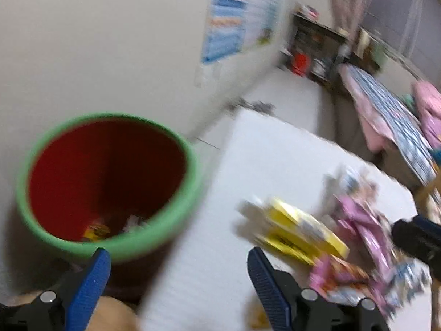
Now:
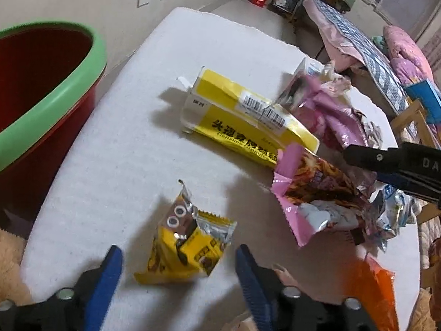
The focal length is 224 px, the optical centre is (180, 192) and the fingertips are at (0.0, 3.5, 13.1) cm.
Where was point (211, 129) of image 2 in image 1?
[276, 241]
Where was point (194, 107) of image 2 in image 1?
[265, 226]
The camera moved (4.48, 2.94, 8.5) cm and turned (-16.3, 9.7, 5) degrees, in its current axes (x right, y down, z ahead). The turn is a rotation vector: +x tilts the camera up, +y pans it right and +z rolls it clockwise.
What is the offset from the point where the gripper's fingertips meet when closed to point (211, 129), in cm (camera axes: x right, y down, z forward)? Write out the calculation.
Same point in image 1: (276, 241)
Lens distortion: too large to triangulate
Estimated depth ~ 18.1 cm
Right of the camera ~ 2.7 cm
Down from the camera ~ -5.3 cm
From the fingertips = (right, down, depth) - fingertips = (2.7, -5.3, 18.1) - (0.0, 3.5, 13.1) = (2.7, -8.8, 5.0) cm
Is that point where the fingertips would close? no
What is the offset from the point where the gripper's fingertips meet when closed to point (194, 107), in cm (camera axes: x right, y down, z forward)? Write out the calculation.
Same point in image 1: (265, 226)
Lens distortion: too large to triangulate
Estimated depth ~ 17.5 cm
Right of the camera ~ 1.2 cm
Down from the camera ~ -7.0 cm
From the fingertips = (right, down, depth) - fingertips = (1.2, -7.0, 17.5) - (0.0, 3.5, 13.1) = (1.2, -10.5, 4.4) cm
Is that point where the fingertips would close? no
